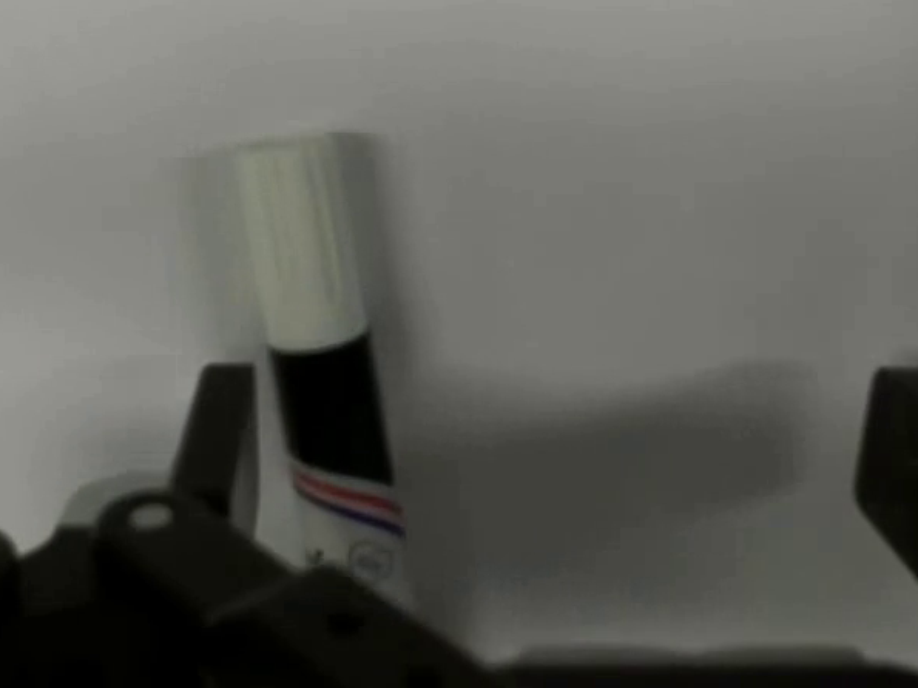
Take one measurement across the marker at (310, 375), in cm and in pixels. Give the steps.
True size ≈ 1.5 cm
Edge pixels: (275, 382), (374, 365)
Size in pixels = √((374 - 275)² + (382 - 365)²) = 100 px
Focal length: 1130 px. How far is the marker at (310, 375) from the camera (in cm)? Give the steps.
Depth = focal length · true size / size in pixels = 1130 · 1.5 / 100 = 16.9 cm
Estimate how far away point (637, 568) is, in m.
0.186
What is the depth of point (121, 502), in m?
0.116
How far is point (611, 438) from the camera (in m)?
0.180
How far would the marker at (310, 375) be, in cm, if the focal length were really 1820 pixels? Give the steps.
Depth = focal length · true size / size in pixels = 1820 · 1.5 / 100 = 27.3 cm
